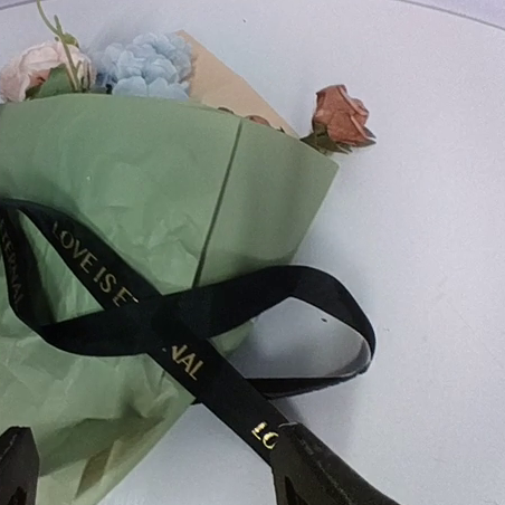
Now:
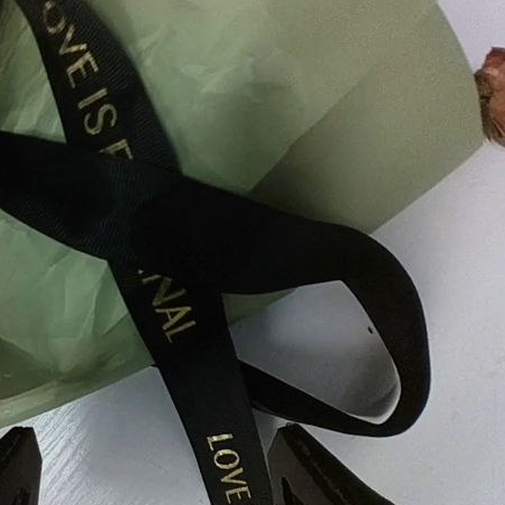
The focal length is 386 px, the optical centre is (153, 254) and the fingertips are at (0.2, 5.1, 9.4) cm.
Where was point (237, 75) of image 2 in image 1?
[160, 231]
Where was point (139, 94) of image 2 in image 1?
[120, 263]
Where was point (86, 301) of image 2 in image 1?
[140, 374]
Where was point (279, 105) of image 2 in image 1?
[187, 234]
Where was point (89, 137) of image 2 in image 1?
[107, 294]
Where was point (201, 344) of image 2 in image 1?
[214, 376]
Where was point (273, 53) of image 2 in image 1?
[170, 212]
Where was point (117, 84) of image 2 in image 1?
[108, 262]
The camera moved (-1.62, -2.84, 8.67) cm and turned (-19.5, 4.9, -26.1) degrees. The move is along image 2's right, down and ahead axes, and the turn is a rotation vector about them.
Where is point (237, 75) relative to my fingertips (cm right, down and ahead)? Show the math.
Same point in image 1: (160, 231)
Lens distortion: too large to triangulate
Estimated depth ≈ 8.7 cm
Right of the camera ≈ 2.1 cm
Down from the camera ≈ -4.4 cm
From the fingertips = (right, down, depth) - fingertips = (2.1, -4.4, 8.7) - (0.2, 5.1, 9.4) = (1.9, -9.5, -0.7) cm
Between the fingers? no
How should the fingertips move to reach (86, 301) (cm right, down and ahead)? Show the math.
Same point in image 1: (140, 374)
Lens distortion: small
With the camera's turn undone = (140, 374) rotated by (19.5, -4.9, 26.1) degrees = (88, 219)
Shift in y = 219 - 301 = -82 px
Pixels from centre = 219 - 254 = -35 px
Depth = (focal length * move down - pixels from centre * move ahead) / shift = (386 * (-2.84) - (-35) * 8.67) / (-82) = (-1096.24 - (-303.45)) / (-82) = -792.79 / (-82) = 9.7 cm
Right of the camera = (x - centre x) * depth / focal length = (86 - 153) * 9.7 / 386 = -1.7 cm
Down from the camera = (y - centre y) * depth / focal length = (301 - 254) * 9.7 / 386 = 1.2 cm
From the fingertips = (right, down, depth) - fingertips = (-1.7, 1.2, 9.7) - (0.2, 5.1, 9.4) = (-1.9, -3.9, 0.3) cm
Between the fingers? no
